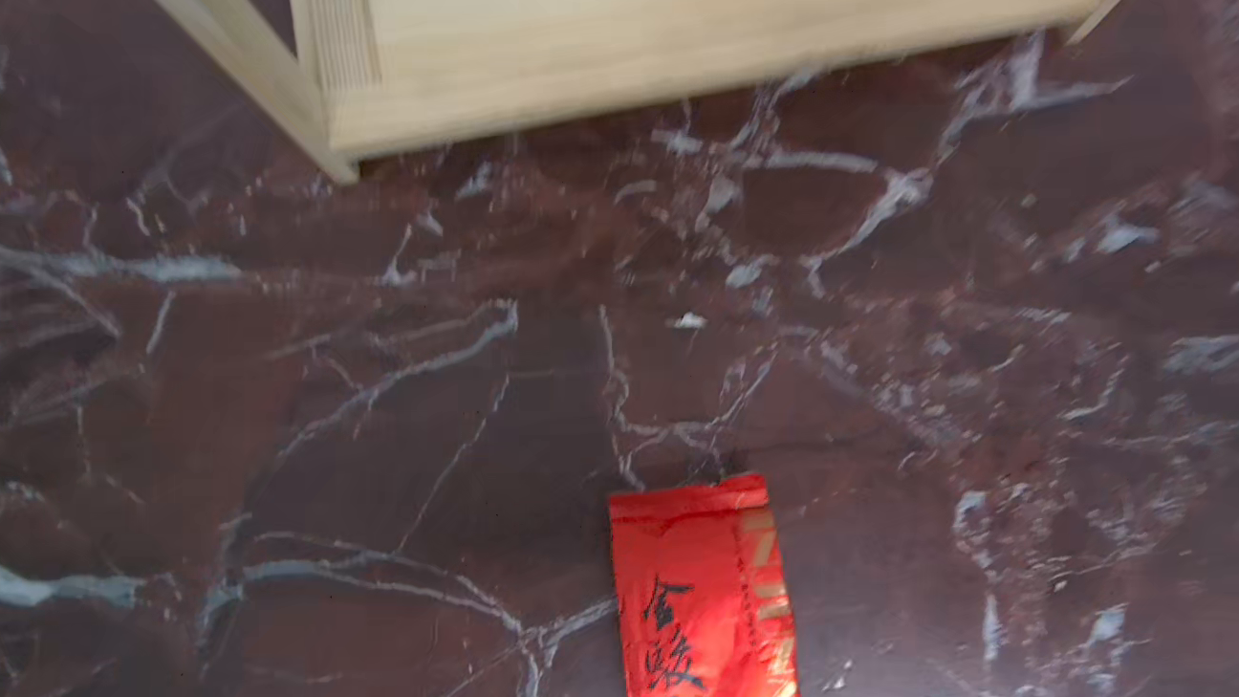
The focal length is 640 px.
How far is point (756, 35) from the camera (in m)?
0.238
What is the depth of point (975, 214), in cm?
25.8
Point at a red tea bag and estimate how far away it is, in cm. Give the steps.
Position in the image: (706, 605)
Opposite edges: (627, 675), (793, 655)
Size in the image = √((793 - 627)² + (675 - 655)²) = 167 px
Actual size ≈ 5.3 cm
Depth = focal length · actual size / size in the image = 640 · 5.3 / 167 = 20.3 cm
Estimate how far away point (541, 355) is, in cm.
23.5
